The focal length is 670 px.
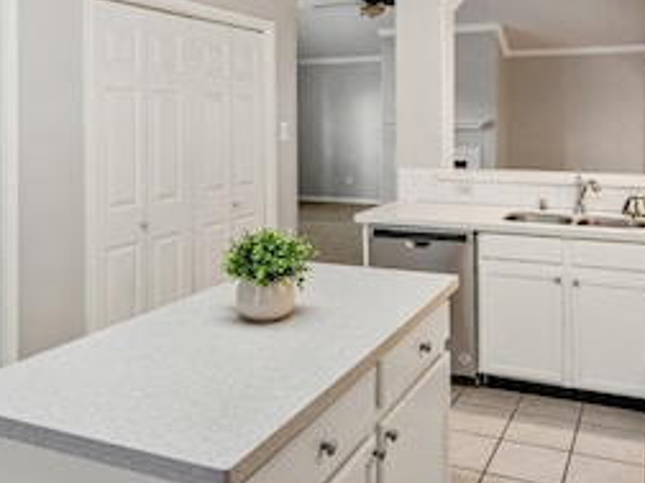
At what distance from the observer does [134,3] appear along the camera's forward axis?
3283 mm

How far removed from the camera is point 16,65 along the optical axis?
271cm

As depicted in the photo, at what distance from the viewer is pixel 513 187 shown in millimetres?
3851

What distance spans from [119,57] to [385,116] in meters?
6.15

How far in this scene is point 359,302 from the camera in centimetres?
192

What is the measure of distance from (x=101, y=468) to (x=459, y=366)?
2578 millimetres

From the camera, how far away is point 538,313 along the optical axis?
3.28 metres

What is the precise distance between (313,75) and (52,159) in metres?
7.38

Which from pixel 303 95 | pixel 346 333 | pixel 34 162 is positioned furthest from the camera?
pixel 303 95

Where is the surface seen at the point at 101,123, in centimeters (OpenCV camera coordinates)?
(-103, -58, 319)

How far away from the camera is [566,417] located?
3208 millimetres

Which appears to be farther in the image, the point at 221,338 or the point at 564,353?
the point at 564,353

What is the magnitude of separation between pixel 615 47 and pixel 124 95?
561cm

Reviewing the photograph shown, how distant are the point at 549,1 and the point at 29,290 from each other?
5.19 meters

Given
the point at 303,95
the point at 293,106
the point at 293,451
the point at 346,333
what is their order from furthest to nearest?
the point at 303,95
the point at 293,106
the point at 346,333
the point at 293,451

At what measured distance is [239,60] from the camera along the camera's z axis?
4.06 metres

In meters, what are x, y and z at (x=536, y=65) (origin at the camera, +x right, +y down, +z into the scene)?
(2.52, -2.08, 7.38)

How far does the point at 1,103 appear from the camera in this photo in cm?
271

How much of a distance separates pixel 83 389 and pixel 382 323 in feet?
2.32

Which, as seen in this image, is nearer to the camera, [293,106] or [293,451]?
[293,451]

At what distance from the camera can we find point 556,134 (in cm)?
741

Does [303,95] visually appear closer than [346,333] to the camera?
No

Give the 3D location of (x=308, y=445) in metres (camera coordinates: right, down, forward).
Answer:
(-0.02, 0.38, 1.36)
